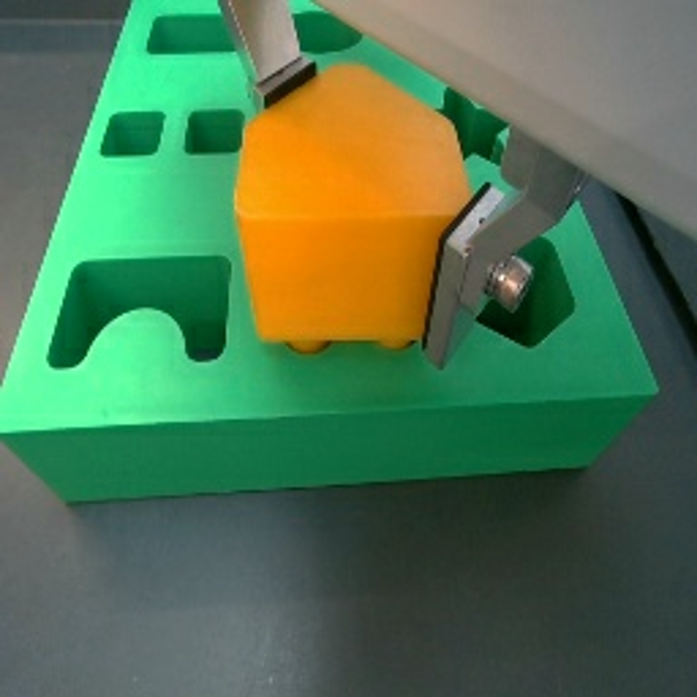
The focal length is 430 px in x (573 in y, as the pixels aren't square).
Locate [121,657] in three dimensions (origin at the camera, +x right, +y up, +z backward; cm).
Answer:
(-7.9, -8.4, -15.2)

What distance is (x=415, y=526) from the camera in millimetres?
177

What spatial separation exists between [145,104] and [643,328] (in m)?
0.279

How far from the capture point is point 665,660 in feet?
0.523

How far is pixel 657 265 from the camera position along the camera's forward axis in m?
0.252

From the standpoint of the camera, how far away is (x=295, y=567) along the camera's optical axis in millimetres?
168

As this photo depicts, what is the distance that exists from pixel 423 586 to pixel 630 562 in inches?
3.47

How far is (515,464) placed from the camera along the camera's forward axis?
18.3cm

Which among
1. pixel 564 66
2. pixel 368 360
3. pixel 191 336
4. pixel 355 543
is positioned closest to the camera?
pixel 564 66

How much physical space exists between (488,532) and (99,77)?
0.346m

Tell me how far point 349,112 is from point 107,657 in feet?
0.537

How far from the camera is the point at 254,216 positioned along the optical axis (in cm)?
10.5

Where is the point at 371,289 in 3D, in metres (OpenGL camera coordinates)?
(0.009, 0.012, -0.119)

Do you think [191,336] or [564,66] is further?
[191,336]

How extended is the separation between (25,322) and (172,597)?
0.308ft

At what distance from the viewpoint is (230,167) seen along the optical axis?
196mm

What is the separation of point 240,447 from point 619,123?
0.132 meters

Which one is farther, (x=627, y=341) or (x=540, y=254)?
(x=540, y=254)

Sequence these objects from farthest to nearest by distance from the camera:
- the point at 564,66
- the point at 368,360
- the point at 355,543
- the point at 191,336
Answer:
the point at 191,336 → the point at 355,543 → the point at 368,360 → the point at 564,66

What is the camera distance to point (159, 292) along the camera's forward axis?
0.597 feet

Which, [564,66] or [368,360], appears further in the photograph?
[368,360]

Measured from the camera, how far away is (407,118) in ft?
0.408

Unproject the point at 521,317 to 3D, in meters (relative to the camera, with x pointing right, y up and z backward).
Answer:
(0.090, 0.012, -0.210)
